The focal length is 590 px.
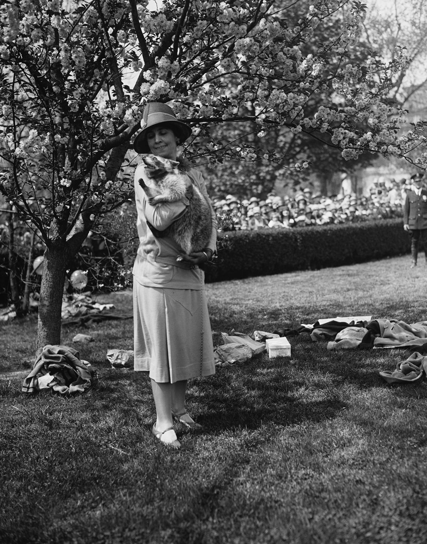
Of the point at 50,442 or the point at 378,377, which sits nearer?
the point at 50,442

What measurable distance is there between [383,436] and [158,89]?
2.96 metres

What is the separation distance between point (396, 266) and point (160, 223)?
11.7m

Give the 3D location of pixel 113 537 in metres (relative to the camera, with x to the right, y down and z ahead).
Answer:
(-0.45, 1.18, 2.62)

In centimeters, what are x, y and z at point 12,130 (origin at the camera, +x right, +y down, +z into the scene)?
(-169, -119, 496)

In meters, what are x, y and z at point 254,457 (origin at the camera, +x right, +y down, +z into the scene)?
(0.24, 1.07, 3.40)

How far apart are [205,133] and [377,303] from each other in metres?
3.99

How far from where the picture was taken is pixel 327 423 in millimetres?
3828

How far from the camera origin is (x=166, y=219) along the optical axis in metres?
3.53

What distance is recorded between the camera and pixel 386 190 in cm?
2386

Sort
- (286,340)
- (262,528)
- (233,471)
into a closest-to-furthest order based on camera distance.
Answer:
(262,528) < (233,471) < (286,340)

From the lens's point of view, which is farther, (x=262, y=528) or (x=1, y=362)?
(x=1, y=362)

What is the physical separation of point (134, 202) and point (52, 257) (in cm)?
293

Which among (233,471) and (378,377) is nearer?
(233,471)

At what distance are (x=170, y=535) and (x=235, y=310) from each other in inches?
247

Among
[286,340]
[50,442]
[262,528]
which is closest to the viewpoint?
[262,528]

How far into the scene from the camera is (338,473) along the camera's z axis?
3072 millimetres

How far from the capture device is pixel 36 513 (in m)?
2.87

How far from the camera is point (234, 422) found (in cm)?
402

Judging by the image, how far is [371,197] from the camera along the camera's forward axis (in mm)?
21594

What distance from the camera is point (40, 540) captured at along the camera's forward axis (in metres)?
2.64

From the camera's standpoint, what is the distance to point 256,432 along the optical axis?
377 centimetres

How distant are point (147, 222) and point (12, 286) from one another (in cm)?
636
